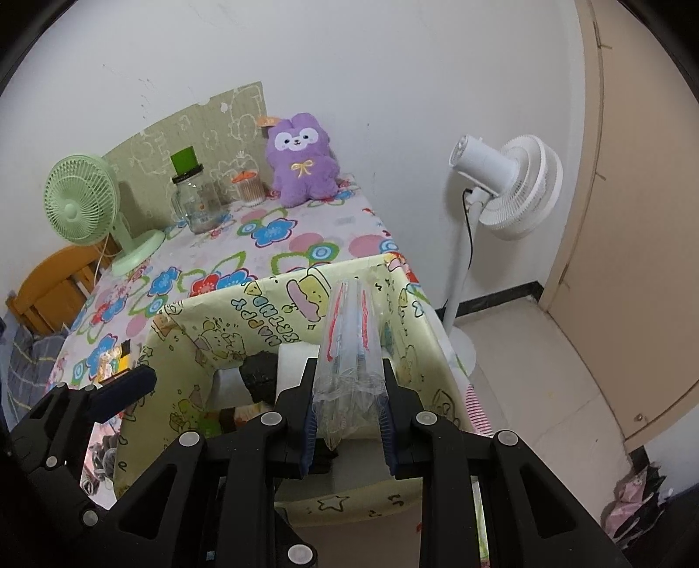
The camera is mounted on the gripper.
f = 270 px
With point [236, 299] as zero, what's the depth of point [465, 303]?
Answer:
About 89.5 cm
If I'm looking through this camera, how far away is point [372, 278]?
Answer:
About 19.5 cm
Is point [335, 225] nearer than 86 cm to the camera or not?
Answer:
Yep
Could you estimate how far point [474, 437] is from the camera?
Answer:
About 7.2 cm
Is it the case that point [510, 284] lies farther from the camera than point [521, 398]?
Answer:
Yep
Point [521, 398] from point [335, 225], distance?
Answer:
About 93.8 cm
